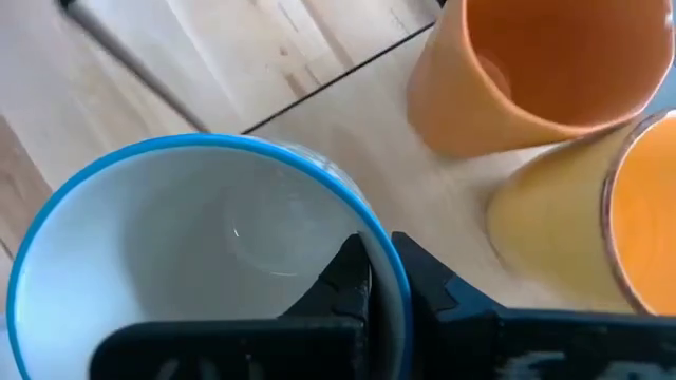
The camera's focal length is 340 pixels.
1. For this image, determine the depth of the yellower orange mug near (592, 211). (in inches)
Roughly 4.8 inches.
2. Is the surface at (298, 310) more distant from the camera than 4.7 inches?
No.
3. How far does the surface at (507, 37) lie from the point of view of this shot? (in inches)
Roughly 7.6 inches.
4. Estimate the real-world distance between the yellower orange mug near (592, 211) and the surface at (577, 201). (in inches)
Roughly 0.3 inches.
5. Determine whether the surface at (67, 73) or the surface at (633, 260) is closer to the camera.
The surface at (633, 260).
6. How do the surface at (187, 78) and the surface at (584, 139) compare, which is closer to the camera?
The surface at (584, 139).
